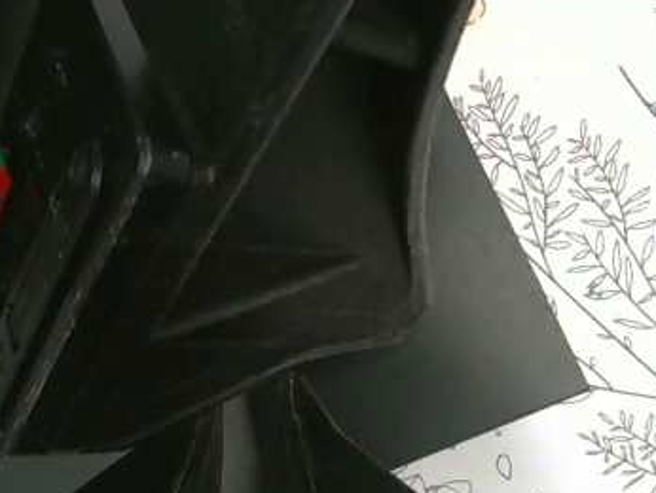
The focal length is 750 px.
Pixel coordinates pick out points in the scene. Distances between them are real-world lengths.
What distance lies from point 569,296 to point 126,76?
0.144 m

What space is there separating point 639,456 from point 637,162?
0.071 meters

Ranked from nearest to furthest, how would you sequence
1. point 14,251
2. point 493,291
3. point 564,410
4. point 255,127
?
point 255,127 < point 14,251 < point 493,291 < point 564,410

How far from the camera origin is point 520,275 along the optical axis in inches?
6.46

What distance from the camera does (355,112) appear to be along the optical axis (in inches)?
3.63

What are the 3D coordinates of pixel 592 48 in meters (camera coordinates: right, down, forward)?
(0.064, -0.048, 0.193)

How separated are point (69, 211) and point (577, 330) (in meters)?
0.143

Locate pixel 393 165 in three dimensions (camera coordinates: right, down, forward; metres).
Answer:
(0.008, -0.010, 0.100)

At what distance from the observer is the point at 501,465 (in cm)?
18.5

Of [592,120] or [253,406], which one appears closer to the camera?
[253,406]

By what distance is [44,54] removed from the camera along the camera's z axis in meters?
0.085

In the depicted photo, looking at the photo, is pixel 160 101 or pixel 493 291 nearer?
pixel 160 101

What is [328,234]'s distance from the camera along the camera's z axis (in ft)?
0.353

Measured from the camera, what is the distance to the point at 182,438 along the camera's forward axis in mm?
103

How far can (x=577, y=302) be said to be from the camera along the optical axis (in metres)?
0.187

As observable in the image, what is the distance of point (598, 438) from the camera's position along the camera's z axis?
0.183 m

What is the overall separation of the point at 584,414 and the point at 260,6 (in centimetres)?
15.1

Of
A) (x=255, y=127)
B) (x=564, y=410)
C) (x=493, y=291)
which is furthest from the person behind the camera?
(x=564, y=410)

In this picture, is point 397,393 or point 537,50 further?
point 537,50

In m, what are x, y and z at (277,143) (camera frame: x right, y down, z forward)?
(-0.006, -0.012, 0.090)

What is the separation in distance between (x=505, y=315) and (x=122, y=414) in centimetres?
9.6

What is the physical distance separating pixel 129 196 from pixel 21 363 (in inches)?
1.18

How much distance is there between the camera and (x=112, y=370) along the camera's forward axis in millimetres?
84
